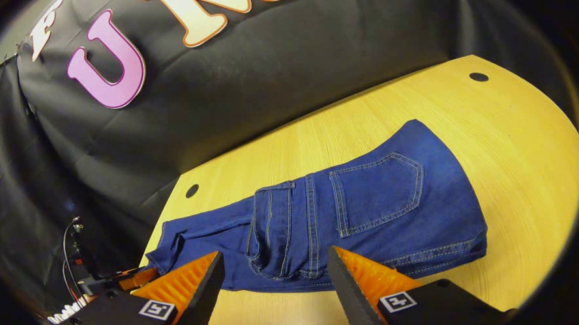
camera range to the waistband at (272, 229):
11.0 in
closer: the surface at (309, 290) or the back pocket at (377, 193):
the surface at (309, 290)
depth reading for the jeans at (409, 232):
7.7 in
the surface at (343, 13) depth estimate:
12.8 in
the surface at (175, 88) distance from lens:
16.5 in
